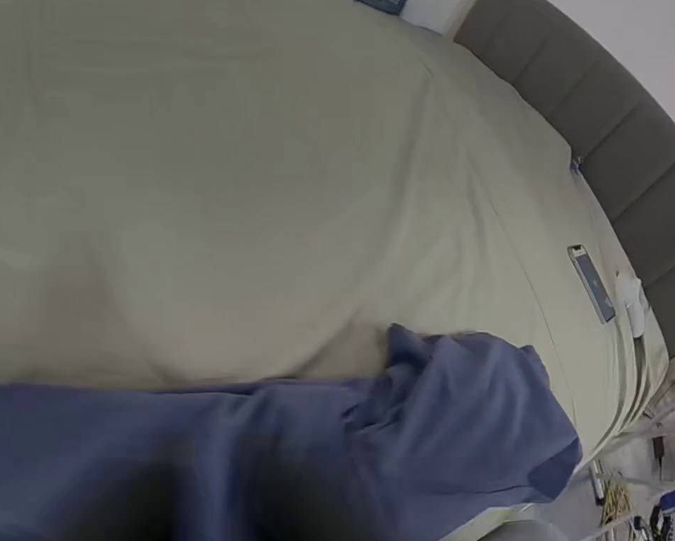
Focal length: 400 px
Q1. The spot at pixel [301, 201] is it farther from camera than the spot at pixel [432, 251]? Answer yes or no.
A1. No

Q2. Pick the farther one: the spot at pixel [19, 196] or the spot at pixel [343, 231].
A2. The spot at pixel [343, 231]

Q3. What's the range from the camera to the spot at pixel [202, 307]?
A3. 265 mm

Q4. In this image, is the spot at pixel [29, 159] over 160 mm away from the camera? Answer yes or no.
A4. Yes

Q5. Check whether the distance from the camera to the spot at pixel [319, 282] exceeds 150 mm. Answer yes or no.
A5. Yes

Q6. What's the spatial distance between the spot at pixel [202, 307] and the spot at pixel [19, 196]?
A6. 168 mm

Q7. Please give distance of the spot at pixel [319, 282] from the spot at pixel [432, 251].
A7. 166 mm

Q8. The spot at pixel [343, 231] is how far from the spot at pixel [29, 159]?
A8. 292 mm

